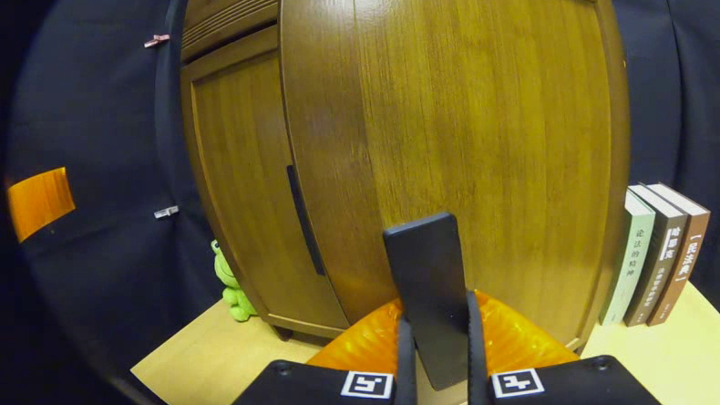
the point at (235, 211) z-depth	40.4 centimeters
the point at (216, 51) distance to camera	31.7 centimeters
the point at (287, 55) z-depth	10.3 centimeters
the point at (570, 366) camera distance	5.8 centimeters
